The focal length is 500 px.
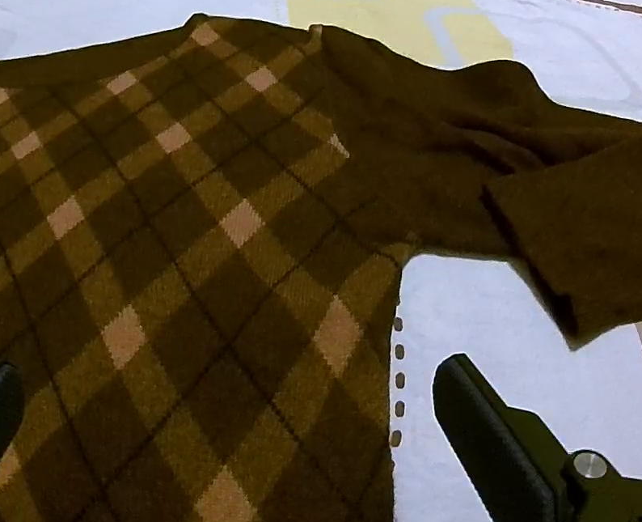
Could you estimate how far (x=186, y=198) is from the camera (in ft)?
0.756

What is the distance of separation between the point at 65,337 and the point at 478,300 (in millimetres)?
170

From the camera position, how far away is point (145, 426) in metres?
0.159

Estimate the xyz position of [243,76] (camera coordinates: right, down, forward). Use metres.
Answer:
(-0.046, -0.115, 0.296)

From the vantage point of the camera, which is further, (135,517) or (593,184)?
(593,184)

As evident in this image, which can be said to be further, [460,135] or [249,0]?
[249,0]

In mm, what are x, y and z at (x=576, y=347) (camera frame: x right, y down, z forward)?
(110, 38, 191)

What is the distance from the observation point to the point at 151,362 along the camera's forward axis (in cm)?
17.5

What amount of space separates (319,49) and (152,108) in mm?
117

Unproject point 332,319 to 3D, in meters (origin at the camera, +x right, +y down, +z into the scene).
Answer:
(0.005, 0.022, 0.187)

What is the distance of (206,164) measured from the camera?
24.6cm

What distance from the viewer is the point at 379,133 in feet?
0.859

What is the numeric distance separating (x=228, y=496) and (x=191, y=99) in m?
0.223

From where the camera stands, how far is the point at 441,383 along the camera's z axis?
0.117 metres

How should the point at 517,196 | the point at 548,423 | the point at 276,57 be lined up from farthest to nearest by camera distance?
the point at 276,57 → the point at 517,196 → the point at 548,423

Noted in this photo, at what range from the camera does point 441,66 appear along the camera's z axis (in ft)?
1.069

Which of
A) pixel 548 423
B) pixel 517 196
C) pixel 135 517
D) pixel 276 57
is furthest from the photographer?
pixel 276 57

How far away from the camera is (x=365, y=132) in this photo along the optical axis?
0.263m

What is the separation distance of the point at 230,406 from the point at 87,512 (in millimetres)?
62

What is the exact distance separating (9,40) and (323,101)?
31.9 cm

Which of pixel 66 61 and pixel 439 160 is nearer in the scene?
pixel 439 160

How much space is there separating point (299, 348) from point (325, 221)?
6.6 cm

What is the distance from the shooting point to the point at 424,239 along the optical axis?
0.222 meters
